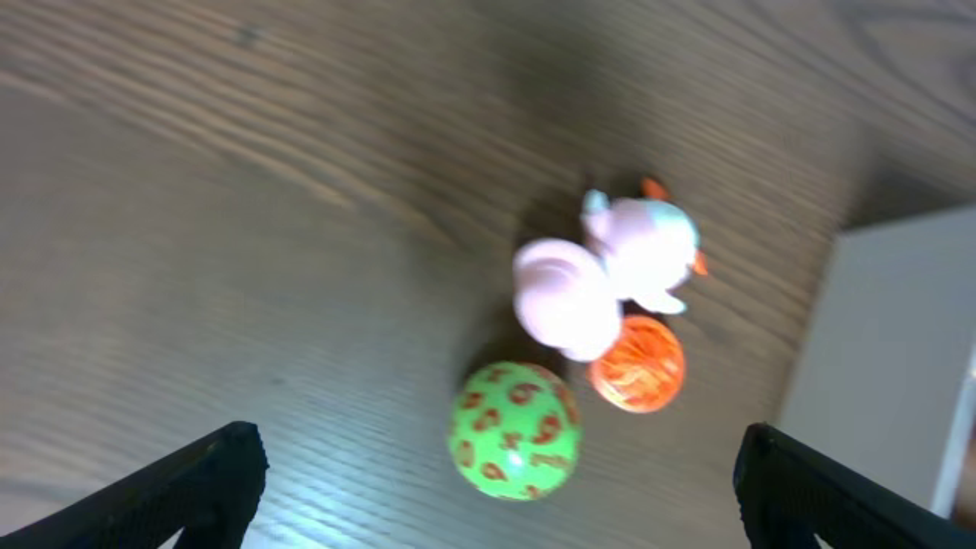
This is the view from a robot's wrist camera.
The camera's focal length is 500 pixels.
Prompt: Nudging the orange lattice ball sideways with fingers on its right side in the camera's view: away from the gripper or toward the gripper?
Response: Toward the gripper

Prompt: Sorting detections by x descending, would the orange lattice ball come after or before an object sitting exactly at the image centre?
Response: Before

